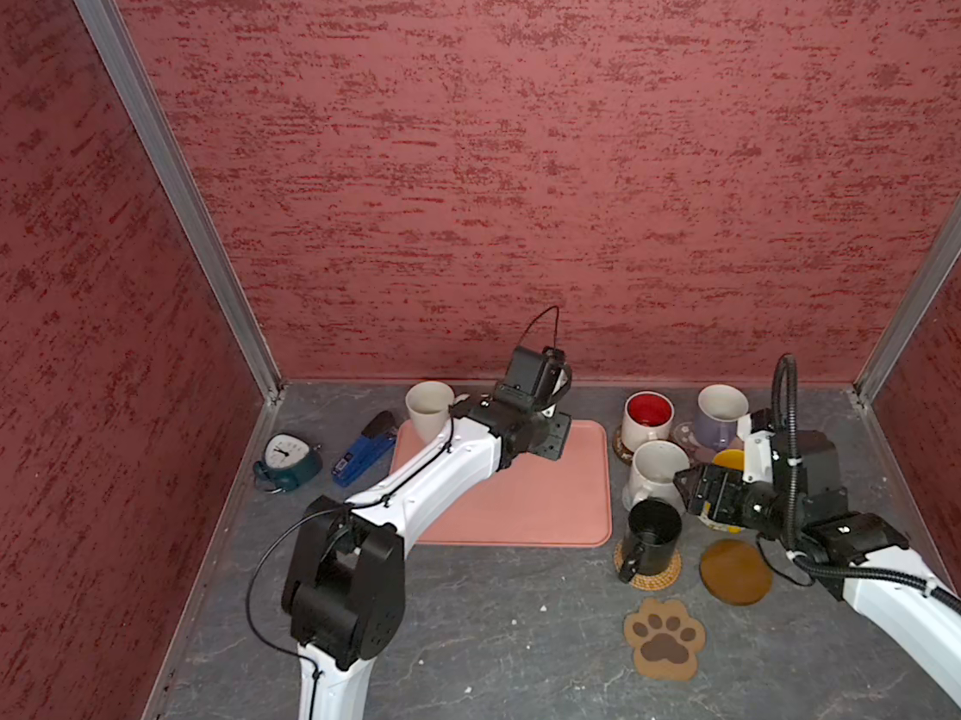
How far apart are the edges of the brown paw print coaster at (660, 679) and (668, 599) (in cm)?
11.8
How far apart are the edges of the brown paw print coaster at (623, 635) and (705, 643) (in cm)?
11.9
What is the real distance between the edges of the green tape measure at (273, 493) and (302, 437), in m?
0.11
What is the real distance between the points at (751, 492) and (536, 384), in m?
0.28
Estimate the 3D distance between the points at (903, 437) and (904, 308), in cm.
23.7
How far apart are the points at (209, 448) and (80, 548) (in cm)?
33.4
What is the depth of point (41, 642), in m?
0.71
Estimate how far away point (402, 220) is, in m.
0.99
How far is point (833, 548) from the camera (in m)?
0.59
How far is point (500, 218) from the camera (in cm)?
98.6
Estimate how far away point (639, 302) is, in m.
1.11
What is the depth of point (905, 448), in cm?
115.9
